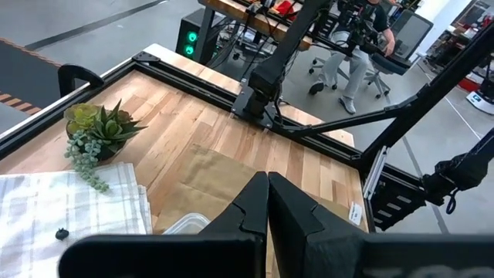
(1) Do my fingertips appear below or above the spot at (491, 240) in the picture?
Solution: above
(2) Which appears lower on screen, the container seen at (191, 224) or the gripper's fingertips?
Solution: the container seen at (191, 224)
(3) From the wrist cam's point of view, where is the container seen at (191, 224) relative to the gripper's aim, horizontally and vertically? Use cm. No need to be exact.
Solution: 10 left and 20 down
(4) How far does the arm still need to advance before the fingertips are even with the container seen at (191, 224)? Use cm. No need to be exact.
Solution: 22
